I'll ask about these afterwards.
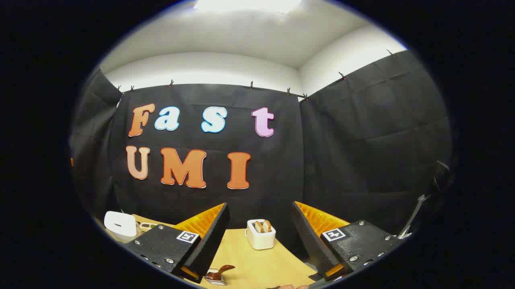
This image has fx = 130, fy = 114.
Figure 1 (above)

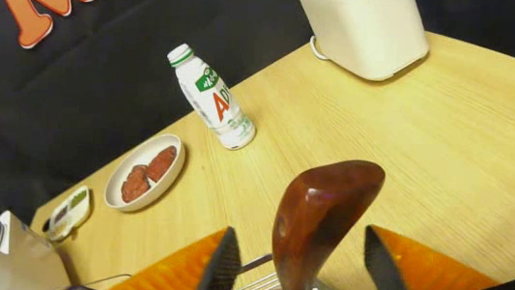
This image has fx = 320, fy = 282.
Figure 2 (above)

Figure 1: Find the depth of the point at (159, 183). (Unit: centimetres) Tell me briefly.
About 73.9 cm from the camera.

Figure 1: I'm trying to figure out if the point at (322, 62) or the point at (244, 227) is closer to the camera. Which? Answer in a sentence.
That would be the point at (244, 227).

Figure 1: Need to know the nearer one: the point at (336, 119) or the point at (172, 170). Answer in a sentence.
Pretty sure it's the point at (172, 170).

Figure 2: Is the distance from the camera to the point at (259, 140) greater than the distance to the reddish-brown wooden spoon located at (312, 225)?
yes

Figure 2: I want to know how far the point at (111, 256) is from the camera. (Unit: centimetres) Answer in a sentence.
I'd estimate 45.9 cm.

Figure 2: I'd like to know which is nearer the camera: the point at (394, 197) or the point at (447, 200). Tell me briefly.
Going with the point at (447, 200).

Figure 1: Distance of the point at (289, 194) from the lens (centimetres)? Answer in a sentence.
It's 100.9 cm away.

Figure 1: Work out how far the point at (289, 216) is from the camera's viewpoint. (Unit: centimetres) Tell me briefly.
95.1 cm or so.

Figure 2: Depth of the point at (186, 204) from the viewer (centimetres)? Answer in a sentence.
It's roughly 46.8 cm from the lens.

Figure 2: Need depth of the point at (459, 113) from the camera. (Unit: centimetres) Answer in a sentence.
Its depth is about 30.6 cm.

